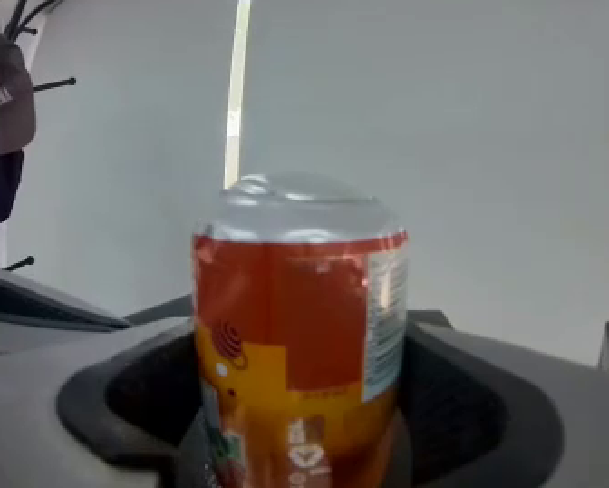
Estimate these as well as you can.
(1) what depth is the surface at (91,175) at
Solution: It's roughly 846 millimeters from the lens.
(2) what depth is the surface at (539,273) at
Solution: It's roughly 493 millimeters from the lens.
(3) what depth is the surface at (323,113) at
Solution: It's roughly 587 millimeters from the lens.
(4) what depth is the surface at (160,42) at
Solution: It's roughly 710 millimeters from the lens.
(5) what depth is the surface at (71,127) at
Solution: It's roughly 884 millimeters from the lens.
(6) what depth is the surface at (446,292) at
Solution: It's roughly 557 millimeters from the lens.
